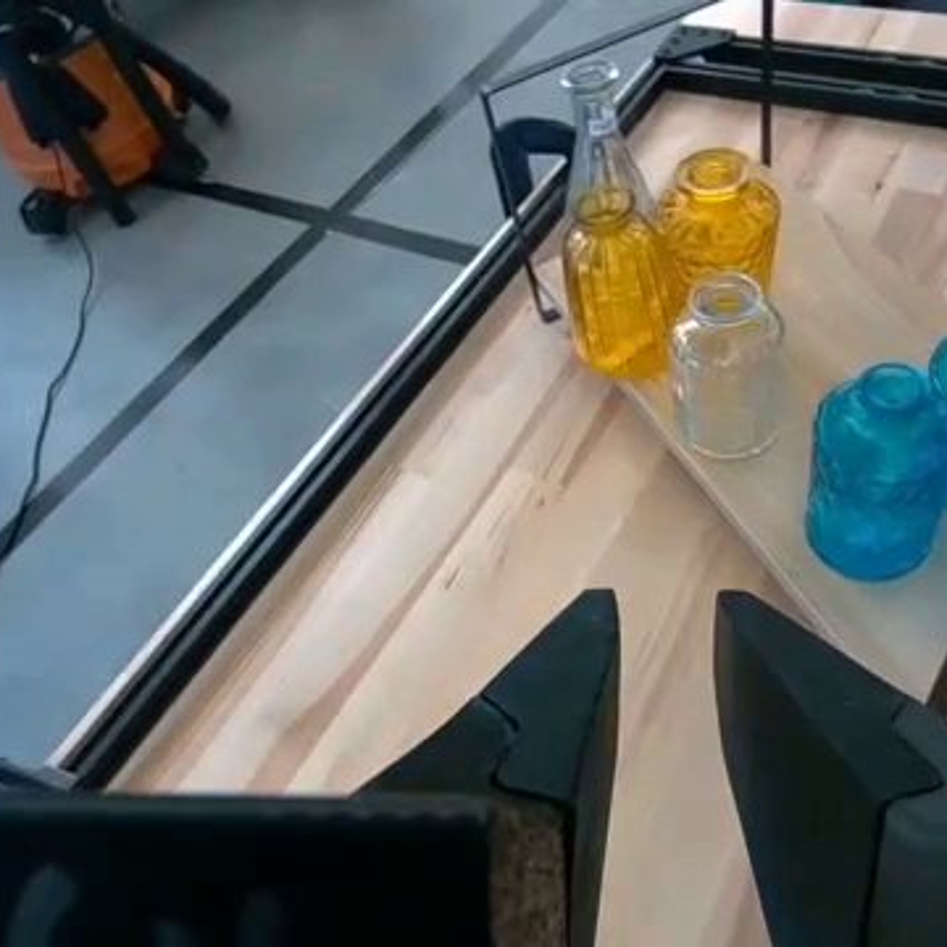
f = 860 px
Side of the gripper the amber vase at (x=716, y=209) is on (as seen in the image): right
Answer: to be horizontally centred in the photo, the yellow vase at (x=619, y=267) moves left.
